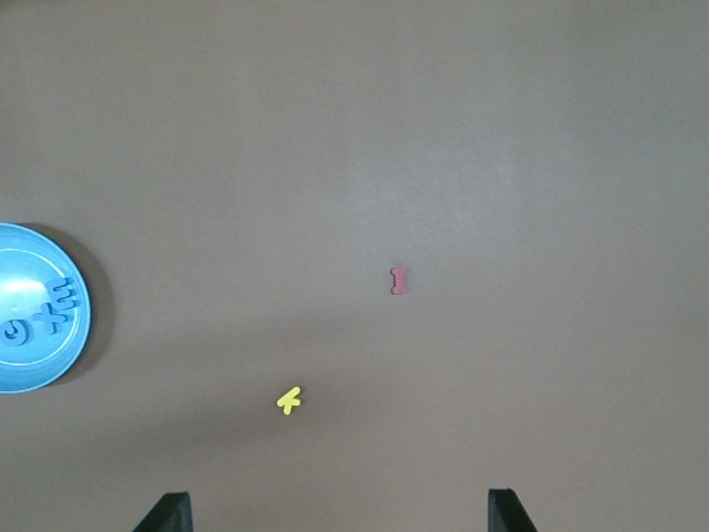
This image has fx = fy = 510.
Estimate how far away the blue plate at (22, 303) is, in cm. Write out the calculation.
Real size ≈ 19.3 cm
Edge pixels: (22, 227), (22, 391)
Apparent size = 391 - 227 = 164 px
Depth = focal length × real size / apparent size = 510 × 19.3 / 164 = 60.0 cm
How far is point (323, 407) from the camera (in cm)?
63.2
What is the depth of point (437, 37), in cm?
58.7
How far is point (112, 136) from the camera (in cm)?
58.4
